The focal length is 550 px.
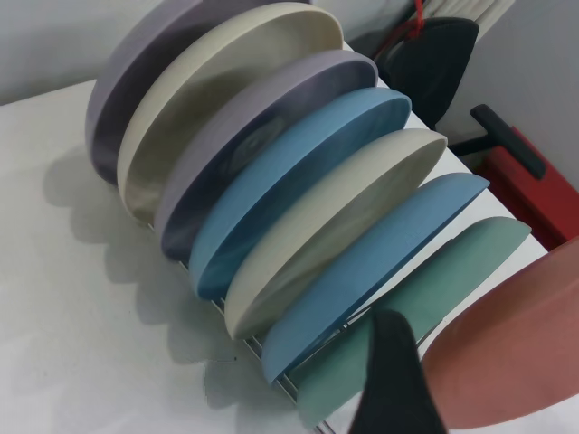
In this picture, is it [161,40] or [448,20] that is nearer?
[161,40]

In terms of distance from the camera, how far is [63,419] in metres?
0.37

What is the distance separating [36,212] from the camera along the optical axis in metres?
0.43

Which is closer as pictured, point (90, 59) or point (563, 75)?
point (90, 59)

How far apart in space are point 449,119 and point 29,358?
5.117 ft

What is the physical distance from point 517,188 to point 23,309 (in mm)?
1399

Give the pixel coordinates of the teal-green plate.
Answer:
(415, 316)

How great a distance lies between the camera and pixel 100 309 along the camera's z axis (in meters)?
0.42

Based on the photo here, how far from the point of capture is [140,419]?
15.36 inches

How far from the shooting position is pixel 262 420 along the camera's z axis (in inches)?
17.09

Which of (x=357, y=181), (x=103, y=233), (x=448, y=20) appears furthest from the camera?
(x=448, y=20)

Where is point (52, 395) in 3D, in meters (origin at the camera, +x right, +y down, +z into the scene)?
(-0.162, 0.115, 0.372)

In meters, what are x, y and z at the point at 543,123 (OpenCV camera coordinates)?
(0.688, -0.276, 1.554)

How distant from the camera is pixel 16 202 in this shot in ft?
1.40

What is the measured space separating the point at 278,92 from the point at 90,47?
0.978 feet

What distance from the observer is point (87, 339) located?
40.1cm

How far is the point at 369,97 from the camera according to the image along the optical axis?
347 mm

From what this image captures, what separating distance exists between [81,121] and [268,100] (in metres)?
0.24
